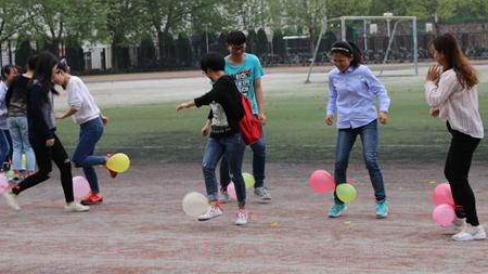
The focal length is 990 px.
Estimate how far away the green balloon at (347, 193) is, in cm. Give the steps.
Edges: (335, 193), (356, 193)
True size: about 20.2 cm
Apparent size = 356 - 335 = 21 px
Depth = focal length * true size / apparent size = 990 * 20.2 / 21 = 952.3 cm
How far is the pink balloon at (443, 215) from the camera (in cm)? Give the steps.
Edges: (432, 215), (455, 215)
True size: about 20.0 cm
Apparent size = 455 - 432 = 23 px
Depth = focal length * true size / apparent size = 990 * 20.0 / 23 = 860.9 cm
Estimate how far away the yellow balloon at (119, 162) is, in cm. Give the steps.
Edges: (105, 162), (130, 162)
True size: about 27.0 cm
Apparent size = 130 - 105 = 25 px
Depth = focal length * true size / apparent size = 990 * 27.0 / 25 = 1069.2 cm
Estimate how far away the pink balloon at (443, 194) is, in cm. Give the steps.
Edges: (443, 182), (443, 204)
True size: about 19.7 cm
Apparent size = 204 - 182 = 22 px
Depth = focal length * true size / apparent size = 990 * 19.7 / 22 = 886.5 cm
